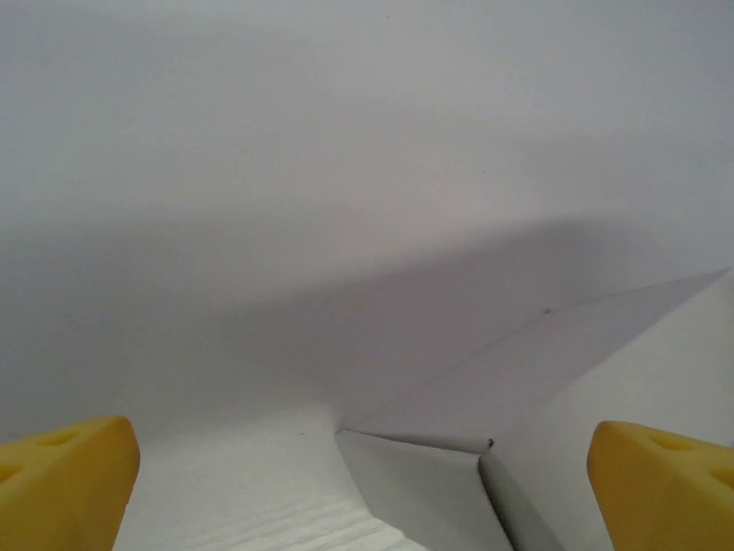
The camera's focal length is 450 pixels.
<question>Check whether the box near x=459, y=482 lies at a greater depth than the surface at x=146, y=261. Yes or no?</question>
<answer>No.</answer>
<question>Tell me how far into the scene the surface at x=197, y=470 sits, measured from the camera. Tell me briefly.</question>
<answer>Estimated at 6.9 in.</answer>
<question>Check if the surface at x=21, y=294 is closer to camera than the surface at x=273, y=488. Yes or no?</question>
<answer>Yes.</answer>
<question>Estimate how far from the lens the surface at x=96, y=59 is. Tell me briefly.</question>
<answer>Roughly 7.5 in.</answer>
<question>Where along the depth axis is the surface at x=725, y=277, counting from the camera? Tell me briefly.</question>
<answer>Around 7.0 in.</answer>
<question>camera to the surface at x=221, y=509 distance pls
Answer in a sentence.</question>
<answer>It's 6.9 in away.</answer>
